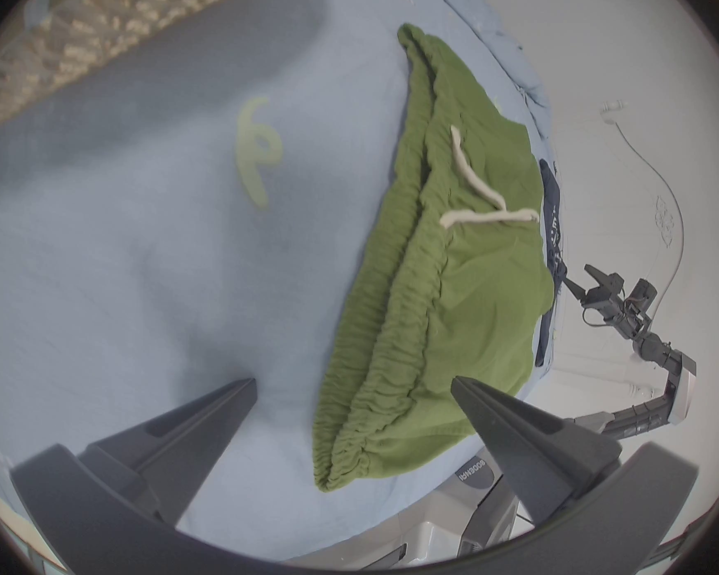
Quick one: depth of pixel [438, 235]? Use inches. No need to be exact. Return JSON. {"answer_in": 4}
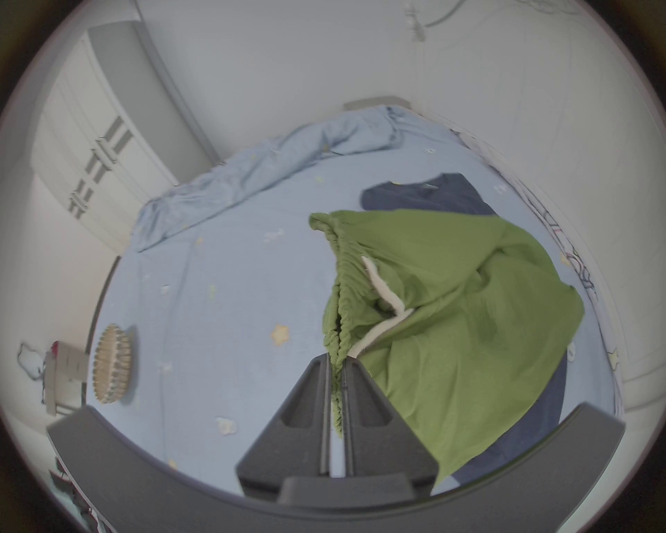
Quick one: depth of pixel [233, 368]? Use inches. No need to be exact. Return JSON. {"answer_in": 11}
